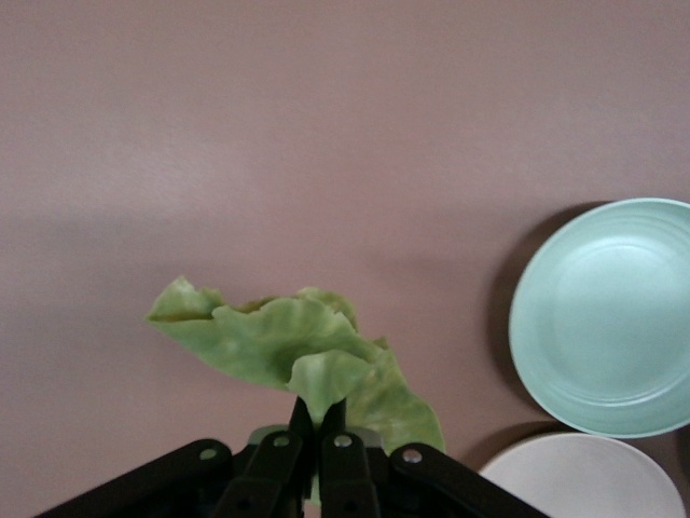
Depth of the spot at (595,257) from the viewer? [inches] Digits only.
13.5
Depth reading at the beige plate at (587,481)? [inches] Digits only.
14.7
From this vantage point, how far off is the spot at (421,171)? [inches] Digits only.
13.5
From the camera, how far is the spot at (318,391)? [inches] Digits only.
5.1
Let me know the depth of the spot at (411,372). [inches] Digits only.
14.6
